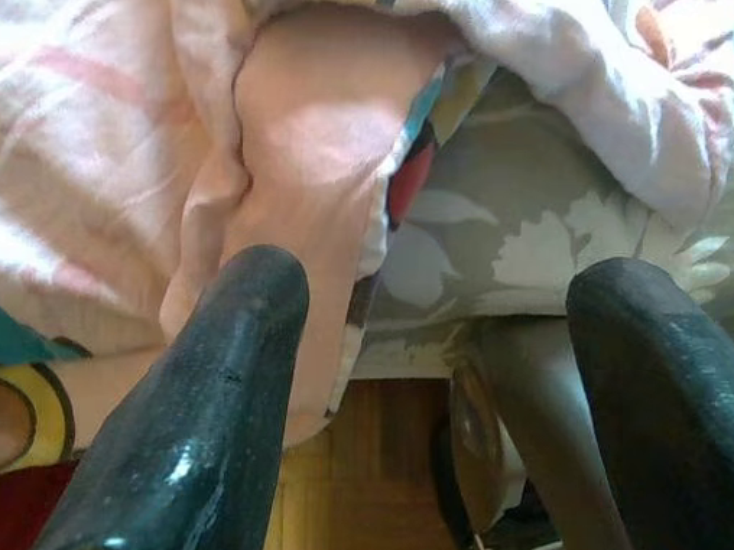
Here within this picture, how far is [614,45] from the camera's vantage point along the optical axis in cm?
17.2

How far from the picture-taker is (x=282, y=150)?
6.19 inches

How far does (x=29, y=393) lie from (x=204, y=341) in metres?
0.23

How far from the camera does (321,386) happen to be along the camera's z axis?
0.20 m

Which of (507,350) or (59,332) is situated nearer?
(59,332)

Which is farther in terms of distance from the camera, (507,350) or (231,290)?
(507,350)

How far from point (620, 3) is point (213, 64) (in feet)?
0.44

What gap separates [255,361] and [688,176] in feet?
0.66

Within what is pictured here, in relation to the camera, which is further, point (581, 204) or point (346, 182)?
point (581, 204)

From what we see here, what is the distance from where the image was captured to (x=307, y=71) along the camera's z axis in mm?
152

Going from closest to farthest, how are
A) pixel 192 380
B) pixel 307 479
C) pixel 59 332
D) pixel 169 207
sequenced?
1. pixel 192 380
2. pixel 169 207
3. pixel 59 332
4. pixel 307 479

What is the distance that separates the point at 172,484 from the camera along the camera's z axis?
0.180 feet

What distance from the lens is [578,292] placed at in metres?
0.10

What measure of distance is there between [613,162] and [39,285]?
0.700ft

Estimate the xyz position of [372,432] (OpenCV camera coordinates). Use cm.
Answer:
(0.6, 18.4, 68.8)

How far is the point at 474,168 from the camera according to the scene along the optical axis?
23.1cm

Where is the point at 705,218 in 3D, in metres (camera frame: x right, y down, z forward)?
(0.140, -0.023, 0.234)

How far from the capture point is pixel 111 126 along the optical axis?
208mm

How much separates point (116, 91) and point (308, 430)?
139 millimetres

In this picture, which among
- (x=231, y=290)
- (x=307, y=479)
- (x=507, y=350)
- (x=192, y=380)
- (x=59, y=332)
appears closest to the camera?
(x=192, y=380)

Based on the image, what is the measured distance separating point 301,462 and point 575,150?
551mm

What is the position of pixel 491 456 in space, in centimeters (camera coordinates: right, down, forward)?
(6.9, 10.0, 32.1)

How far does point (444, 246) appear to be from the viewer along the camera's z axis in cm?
24.4
